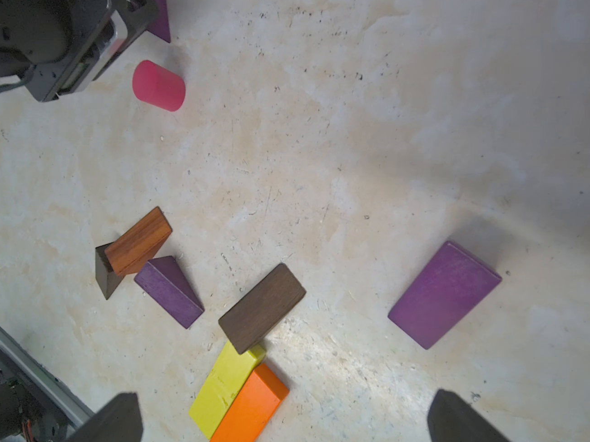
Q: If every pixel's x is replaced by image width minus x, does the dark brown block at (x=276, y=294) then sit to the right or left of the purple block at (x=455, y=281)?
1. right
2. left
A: 1
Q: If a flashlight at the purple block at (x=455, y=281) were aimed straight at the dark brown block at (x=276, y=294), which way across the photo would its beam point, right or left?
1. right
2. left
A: 2
